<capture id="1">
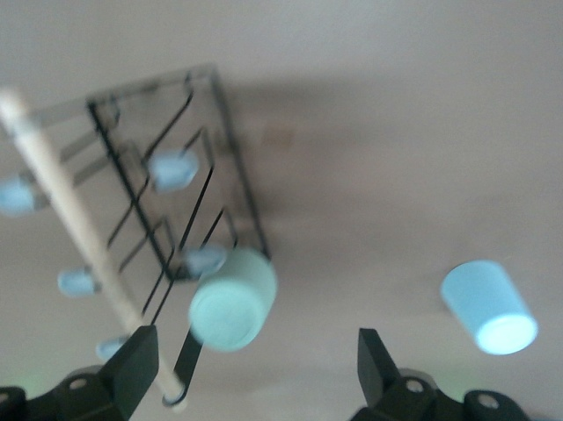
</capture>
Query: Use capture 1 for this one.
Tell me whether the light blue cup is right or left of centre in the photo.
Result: right
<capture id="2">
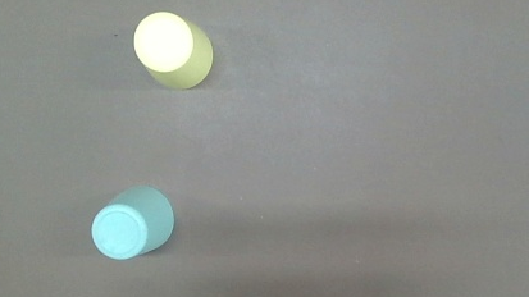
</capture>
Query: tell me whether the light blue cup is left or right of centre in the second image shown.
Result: left
